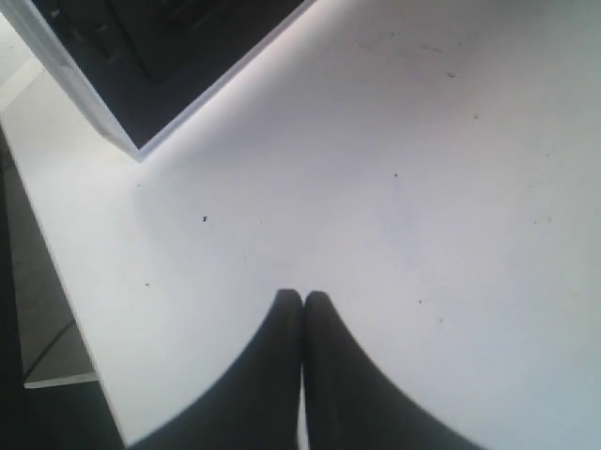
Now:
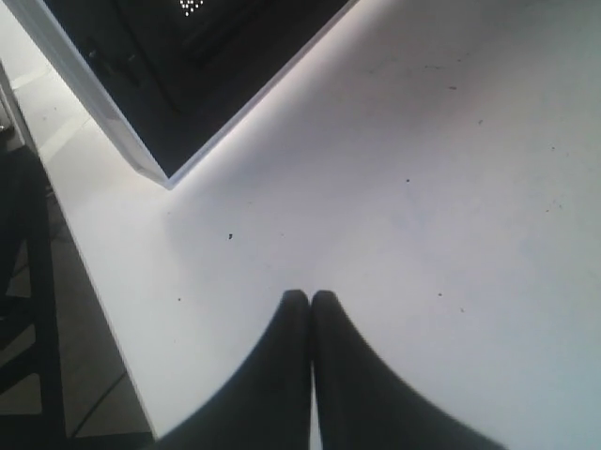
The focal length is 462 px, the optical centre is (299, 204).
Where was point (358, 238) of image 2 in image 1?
[340, 235]
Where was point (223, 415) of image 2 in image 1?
on the gripper
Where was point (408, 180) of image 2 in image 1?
[396, 175]
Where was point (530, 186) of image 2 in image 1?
[520, 193]
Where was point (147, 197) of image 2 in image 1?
[114, 166]
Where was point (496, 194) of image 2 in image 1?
[485, 199]
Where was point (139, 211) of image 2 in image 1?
[104, 181]
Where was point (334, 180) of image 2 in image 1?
[319, 167]
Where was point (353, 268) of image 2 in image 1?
[333, 268]
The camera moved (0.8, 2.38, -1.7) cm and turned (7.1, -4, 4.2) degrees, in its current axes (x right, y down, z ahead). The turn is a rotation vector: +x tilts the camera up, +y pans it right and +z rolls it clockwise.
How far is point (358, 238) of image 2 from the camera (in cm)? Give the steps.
Same point in image 1: (340, 235)
Lens distortion: small
With the camera's turn undone = (340, 235) rotated by (-7.1, 4, -4.2) degrees = (378, 289)
Shift in y = 289 - 238 = 51 px
Pixels from centre = 289 - 204 = 85 px
Depth = (focal length * move down - pixels from centre * move ahead) / shift = (462 * 2.38 - 85 * (-1.7)) / 51 = (1099.56 - (-144.5)) / 51 = 1244.06 / 51 = 24.4 cm
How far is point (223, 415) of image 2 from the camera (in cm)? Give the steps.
Same point in image 1: it moves with the camera, so can't triangulate
Estimated depth ~ 6.5 cm
